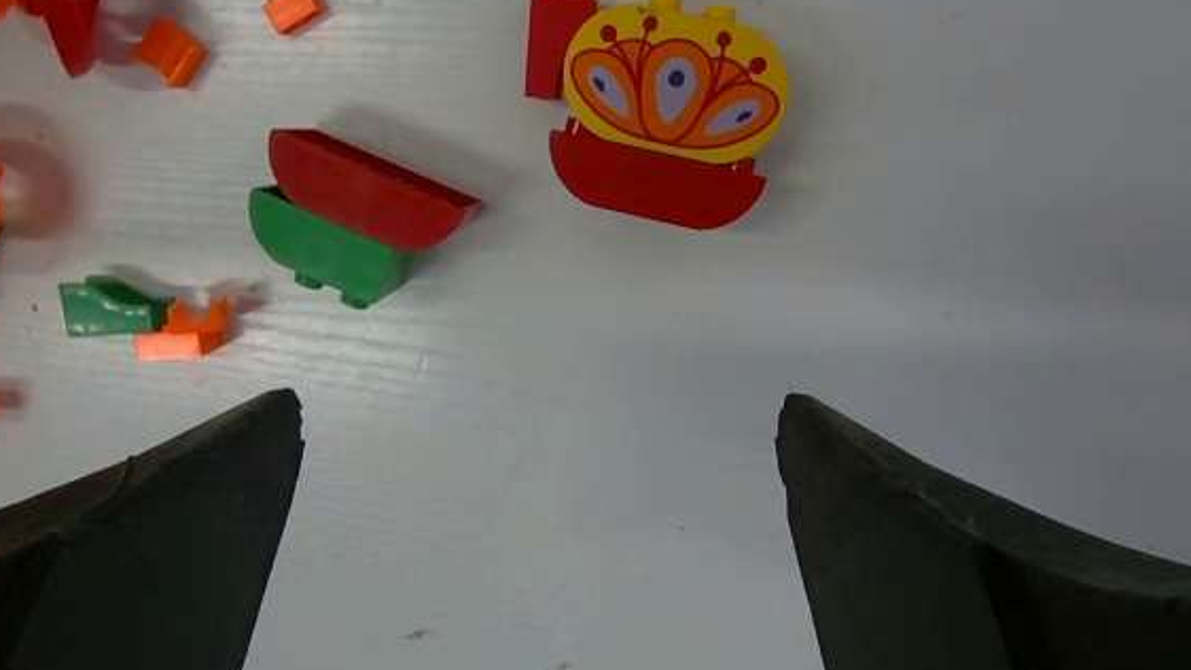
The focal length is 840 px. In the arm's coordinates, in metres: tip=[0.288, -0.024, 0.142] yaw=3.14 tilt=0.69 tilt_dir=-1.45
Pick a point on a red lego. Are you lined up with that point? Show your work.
Red lego: pixel (560, 13)
Where the gripper would land if lowered vertically: (595, 285)
Gap right in the image ≈ -0.010 m
Gap up in the image ≈ 0.085 m
Image right, in the arm's axes = (cos(yaw), sin(yaw)) = (cos(3.14), sin(3.14)) = (-1.000, 0.002)
Image up, in the arm's axes = (-sin(yaw), cos(yaw)) = (-0.002, -1.000)
Move = gap right × image right + gap up × image up = -0.010 × (-1.000, 0.002) + 0.085 × (-0.002, -1.000) = (0.010, -0.085) m
Goal = tip + move = (0.288, -0.024) + (0.010, -0.085) = (0.298, -0.109) m
Distance to move = √(0.010² + (-0.085)²) = 0.086 m
Lined up (within 0.02 m)? 0.086 ≥ 0.02, so no
